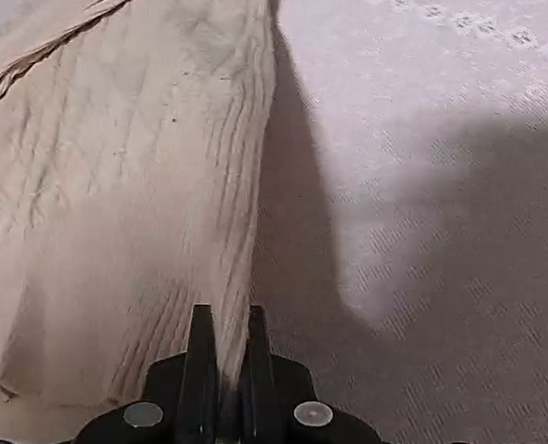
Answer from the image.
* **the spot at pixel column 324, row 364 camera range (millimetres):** 144
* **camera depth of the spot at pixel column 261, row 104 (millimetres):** 190
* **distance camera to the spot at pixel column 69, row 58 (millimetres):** 326
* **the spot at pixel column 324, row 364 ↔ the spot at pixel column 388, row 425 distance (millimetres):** 28
